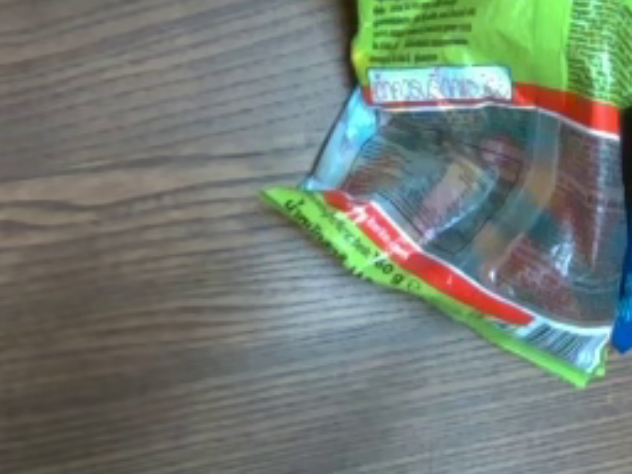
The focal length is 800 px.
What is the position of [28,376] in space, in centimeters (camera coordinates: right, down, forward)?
(-9.7, 4.7, 28.6)

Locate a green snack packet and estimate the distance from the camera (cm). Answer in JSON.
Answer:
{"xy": [487, 161], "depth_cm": 27.1}

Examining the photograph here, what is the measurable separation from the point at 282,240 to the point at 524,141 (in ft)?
0.304

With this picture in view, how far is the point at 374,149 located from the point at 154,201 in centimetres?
7.9

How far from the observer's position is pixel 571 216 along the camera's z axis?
254 millimetres

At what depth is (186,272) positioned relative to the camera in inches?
11.42

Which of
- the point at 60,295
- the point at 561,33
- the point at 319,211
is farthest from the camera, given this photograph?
the point at 60,295

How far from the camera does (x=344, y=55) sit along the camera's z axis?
296 millimetres

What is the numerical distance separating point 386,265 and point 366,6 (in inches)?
3.34

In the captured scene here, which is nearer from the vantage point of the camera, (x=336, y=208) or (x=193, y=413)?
(x=336, y=208)

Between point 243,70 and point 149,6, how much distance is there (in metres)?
0.039

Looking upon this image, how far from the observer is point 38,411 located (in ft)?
0.939

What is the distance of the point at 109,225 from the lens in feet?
0.949

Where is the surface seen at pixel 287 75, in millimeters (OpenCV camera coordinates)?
(-9, -59, 294)

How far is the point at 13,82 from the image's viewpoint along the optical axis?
28.9 cm

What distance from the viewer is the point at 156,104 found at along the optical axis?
0.957 ft

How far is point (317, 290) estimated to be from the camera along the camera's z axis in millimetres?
292
